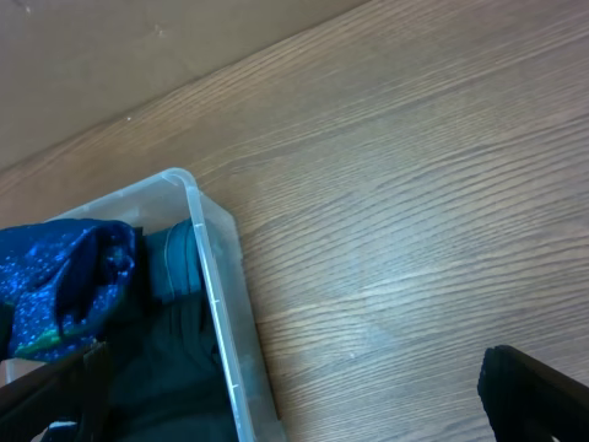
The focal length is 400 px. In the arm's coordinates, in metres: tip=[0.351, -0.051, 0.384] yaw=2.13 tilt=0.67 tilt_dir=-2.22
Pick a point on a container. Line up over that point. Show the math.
Container: pixel (165, 200)
Going straight down, the gripper lands at: (388, 311)
Offset right in the image ≈ -0.247 m
Offset up in the image ≈ 0.126 m
Image right, in the arm's axes = (cos(yaw), sin(yaw)) = (cos(2.13), sin(2.13)) = (-0.531, 0.848)
Image up, in the arm's axes = (-sin(yaw), cos(yaw)) = (-0.848, -0.531)
Move = offset right × image right + offset up × image up = -0.247 × (-0.531, 0.848) + 0.126 × (-0.848, -0.531) = (0.024, -0.276) m
New position = tip + move = (0.351, -0.051) + (0.024, -0.276) = (0.375, -0.327) m
Distance to move = √(0.024² + (-0.276)²) = 0.277 m
Lined up before moving (within 0.02 m)? 0.277 ≥ 0.02, so no
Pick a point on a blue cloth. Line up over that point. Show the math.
Blue cloth: pixel (52, 268)
Going straight down, the gripper lands at: (388, 311)
Offset right in the image ≈ -0.288 m
Offset up in the image ≈ 0.040 m
Image right, in the arm's axes = (cos(yaw), sin(yaw)) = (cos(2.13), sin(2.13)) = (-0.531, 0.848)
Image up, in the arm's axes = (-sin(yaw), cos(yaw)) = (-0.848, -0.531)
Move = offset right × image right + offset up × image up = -0.288 × (-0.531, 0.848) + 0.040 × (-0.848, -0.531) = (0.119, -0.265) m
New position = tip + move = (0.351, -0.051) + (0.119, -0.265) = (0.470, -0.316) m
Distance to move = √(0.119² + (-0.265)²) = 0.290 m
Lined up before moving (within 0.02 m)? 0.290 ≥ 0.02, so no
